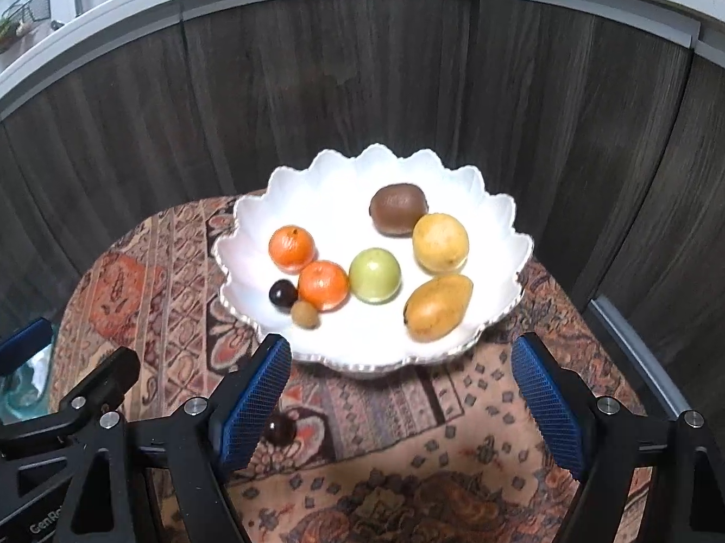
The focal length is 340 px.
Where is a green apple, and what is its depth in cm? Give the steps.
Location: (374, 275)
Endpoints: (375, 247), (375, 304)
Span in pixels = 304 - 247 = 57 px
Real span ≈ 5.0 cm
Distance = focal length × real span / span in pixels = 340 × 5.0 / 57 = 29.8 cm
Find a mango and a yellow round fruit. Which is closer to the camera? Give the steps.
Mango: at (438, 306), depth ≈ 24.7 cm
Yellow round fruit: at (441, 242), depth ≈ 30.0 cm
Depths: 24.7 < 30.0
Closer: mango
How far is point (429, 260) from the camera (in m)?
0.31
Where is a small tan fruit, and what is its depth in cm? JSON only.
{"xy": [305, 314], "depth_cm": 26.5}
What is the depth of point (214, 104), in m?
0.41
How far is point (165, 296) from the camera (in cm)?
30.2
